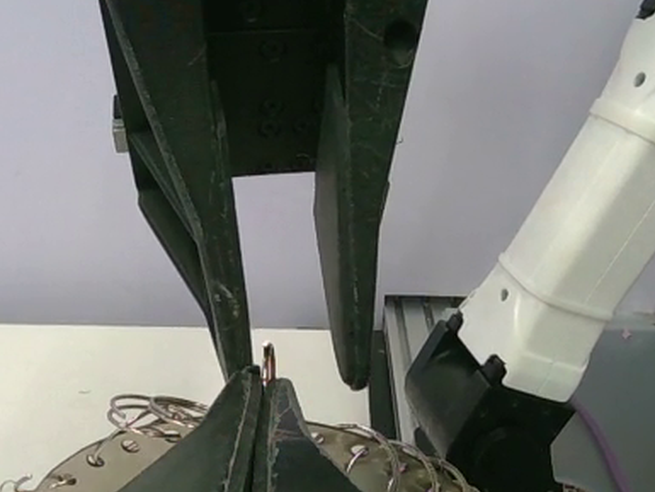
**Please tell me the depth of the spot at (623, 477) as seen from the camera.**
489 mm

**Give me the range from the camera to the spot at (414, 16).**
152 mm

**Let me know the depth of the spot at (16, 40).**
597 mm

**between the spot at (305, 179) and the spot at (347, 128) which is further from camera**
the spot at (305, 179)

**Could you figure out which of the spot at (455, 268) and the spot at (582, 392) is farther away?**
the spot at (455, 268)

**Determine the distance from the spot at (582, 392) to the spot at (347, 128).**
504 mm

